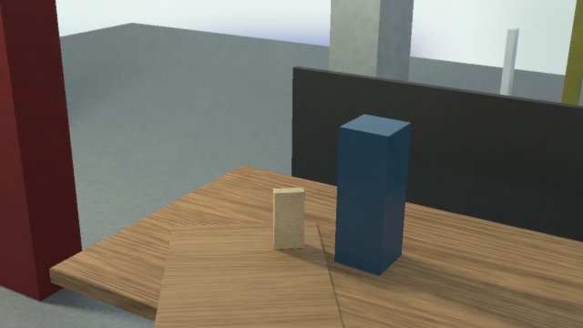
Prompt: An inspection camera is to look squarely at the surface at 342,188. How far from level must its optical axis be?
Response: 0 degrees

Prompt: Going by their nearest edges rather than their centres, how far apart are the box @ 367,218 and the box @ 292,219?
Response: 62 mm

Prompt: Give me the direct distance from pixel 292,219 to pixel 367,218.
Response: 135 mm

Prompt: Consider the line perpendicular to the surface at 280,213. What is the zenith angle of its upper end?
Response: 90 degrees

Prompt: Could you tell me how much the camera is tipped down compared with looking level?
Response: 21 degrees

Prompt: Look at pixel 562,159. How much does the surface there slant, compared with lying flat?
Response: 90 degrees

